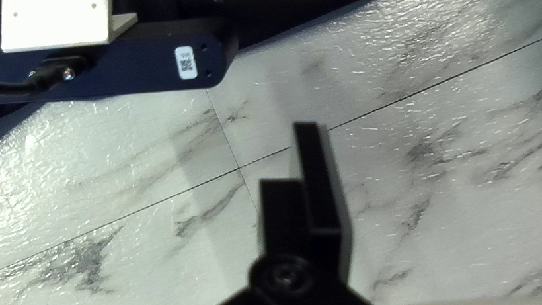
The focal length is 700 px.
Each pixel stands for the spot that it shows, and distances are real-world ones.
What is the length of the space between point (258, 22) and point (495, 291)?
28.8 centimetres

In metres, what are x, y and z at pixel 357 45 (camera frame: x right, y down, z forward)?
(0.072, -0.090, 0.589)

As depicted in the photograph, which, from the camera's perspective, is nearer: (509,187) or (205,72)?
(205,72)

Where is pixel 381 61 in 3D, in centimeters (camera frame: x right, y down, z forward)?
(9.1, -7.6, 58.7)

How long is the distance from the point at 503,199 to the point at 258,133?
0.204 meters

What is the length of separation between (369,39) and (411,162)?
10.8cm

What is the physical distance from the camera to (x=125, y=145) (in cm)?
58.3

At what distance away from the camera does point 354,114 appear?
22.96 inches

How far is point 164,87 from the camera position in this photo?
1.230 feet

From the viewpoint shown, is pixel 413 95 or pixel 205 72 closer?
pixel 205 72

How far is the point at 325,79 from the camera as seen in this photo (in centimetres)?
58.6

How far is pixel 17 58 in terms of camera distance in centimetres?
36.5

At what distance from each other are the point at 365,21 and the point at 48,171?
11.67 inches

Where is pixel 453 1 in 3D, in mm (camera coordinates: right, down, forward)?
(152, -126, 591)

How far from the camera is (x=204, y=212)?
57.7cm

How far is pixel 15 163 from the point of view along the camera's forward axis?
58.2 cm

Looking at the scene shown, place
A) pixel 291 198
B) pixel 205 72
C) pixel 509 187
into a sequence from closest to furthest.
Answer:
1. pixel 291 198
2. pixel 205 72
3. pixel 509 187

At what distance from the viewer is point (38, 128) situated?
0.585 metres

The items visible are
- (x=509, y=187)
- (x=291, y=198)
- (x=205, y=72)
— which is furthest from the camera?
(x=509, y=187)

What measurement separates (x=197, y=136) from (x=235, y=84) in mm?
55

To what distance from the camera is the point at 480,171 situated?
577 mm

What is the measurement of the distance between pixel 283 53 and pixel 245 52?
32mm
